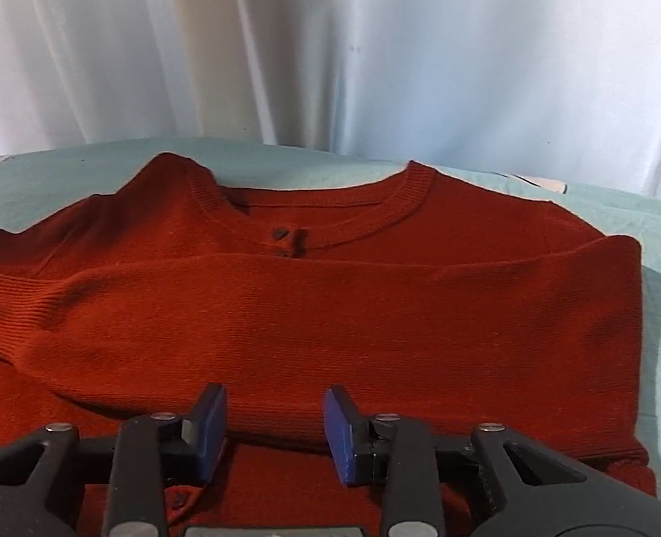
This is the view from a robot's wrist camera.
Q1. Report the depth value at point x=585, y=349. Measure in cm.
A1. 22 centimetres

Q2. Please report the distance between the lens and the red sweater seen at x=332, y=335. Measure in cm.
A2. 24 centimetres

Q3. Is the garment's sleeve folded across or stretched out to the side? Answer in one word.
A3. Folded

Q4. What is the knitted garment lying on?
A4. It is lying on a pale blue-green surface.

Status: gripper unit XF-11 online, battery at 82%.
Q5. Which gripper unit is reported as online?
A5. The gripper unit reported as online is XF-11.

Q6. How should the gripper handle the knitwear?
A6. Pinch it gently, without stretching the knit.

